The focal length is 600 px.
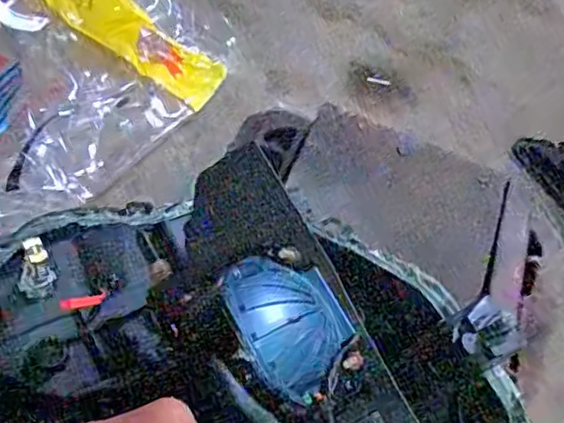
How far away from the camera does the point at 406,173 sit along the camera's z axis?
46.2cm

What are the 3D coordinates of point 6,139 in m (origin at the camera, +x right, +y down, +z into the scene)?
(-0.322, -0.084, 0.690)

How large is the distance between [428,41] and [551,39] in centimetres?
27.0

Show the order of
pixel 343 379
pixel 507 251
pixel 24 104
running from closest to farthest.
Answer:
pixel 343 379
pixel 507 251
pixel 24 104

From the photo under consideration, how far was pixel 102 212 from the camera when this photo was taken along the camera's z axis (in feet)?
1.13

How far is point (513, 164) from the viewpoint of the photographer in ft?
2.88

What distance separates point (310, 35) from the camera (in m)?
0.93

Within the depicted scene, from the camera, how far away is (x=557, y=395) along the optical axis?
71.3cm

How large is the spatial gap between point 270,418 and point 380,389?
57mm

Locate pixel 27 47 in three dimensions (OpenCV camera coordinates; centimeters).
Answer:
(-33.6, -21.7, 78.5)

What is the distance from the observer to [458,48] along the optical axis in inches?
41.13

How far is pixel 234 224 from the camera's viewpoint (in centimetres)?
29.9

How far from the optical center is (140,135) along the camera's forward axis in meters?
0.77

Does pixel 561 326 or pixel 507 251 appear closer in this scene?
pixel 507 251

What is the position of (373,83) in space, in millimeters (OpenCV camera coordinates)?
(134, -190, 912)

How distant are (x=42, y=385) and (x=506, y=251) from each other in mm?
315

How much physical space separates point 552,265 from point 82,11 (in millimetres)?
702

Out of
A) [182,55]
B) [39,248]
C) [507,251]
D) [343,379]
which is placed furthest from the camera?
[182,55]

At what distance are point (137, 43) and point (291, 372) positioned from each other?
2.227ft

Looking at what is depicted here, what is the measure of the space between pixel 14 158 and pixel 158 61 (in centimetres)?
24.0

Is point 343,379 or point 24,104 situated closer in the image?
point 343,379

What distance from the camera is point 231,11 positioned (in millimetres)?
907

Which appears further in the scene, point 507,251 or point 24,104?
point 24,104
